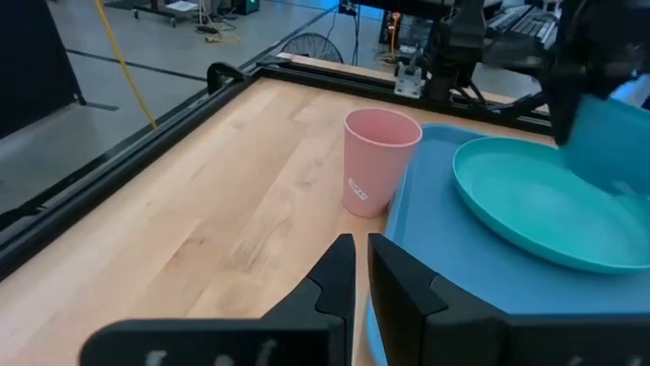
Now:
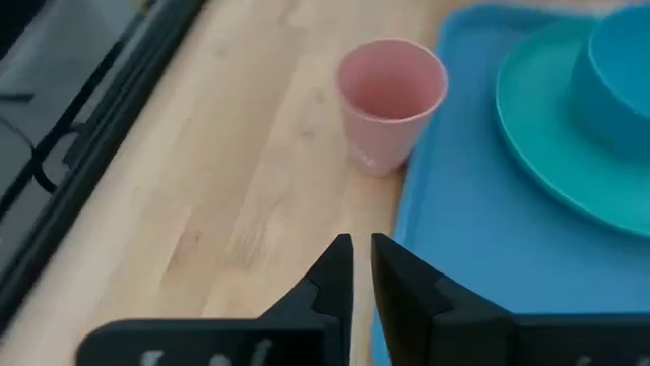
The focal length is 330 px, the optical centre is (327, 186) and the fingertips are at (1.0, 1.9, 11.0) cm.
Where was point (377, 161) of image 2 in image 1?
[368, 195]
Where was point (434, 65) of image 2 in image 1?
[412, 124]
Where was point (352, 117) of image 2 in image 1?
[355, 140]
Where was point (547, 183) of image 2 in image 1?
[501, 222]
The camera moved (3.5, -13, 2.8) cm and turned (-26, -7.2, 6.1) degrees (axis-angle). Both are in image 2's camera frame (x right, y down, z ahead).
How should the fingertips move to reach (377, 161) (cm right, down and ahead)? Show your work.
Same point in image 1: (368, 195)
Lens distortion: small
Corrected for the turn = (368, 195) rotated by (26, 7.2, -6.1) degrees = (410, 26)
Disparity in y = 26 - 161 = -135 px
Pixels from centre = 26 - 186 = -160 px
Depth = (focal length * move down - pixels from centre * move ahead) / disparity = (330 * (-13) - (-160) * 2.8) / (-135) = (-4290 - (-448)) / (-135) = -3842 / (-135) = 28.5 cm
Right of the camera = (x - centre x) * depth / focal length = (377 - 327) * 28.5 / 330 = 4.3 cm
Down from the camera = (y - centre y) * depth / focal length = (161 - 186) * 28.5 / 330 = -2.2 cm
Offset = (right, down, depth) - fingertips = (4.3, -2.2, 28.5) - (1.0, 1.9, 11.0) = (3.3, -4.1, 17.5) cm
Is that point where the fingertips would close? no
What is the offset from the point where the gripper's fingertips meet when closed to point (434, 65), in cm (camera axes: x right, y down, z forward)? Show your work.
Same point in image 1: (412, 124)
Lens distortion: small
Corrected for the turn = (412, 124) rotated by (26, 7.2, -6.1) degrees = (466, -83)
Disparity in y = -83 - 65 = -148 px
Pixels from centre = -83 - 186 = -269 px
Depth = (focal length * move down - pixels from centre * move ahead) / disparity = (330 * (-13) - (-269) * 2.8) / (-148) = (-4290 - (-753.2)) / (-148) = -3536.8 / (-148) = 23.9 cm
Right of the camera = (x - centre x) * depth / focal length = (434 - 327) * 23.9 / 330 = 7.7 cm
Down from the camera = (y - centre y) * depth / focal length = (65 - 186) * 23.9 / 330 = -8.8 cm
Offset = (right, down, depth) - fingertips = (7.7, -8.8, 23.9) - (1.0, 1.9, 11.0) = (6.7, -10.7, 12.9) cm
Is that point where the fingertips would close? no
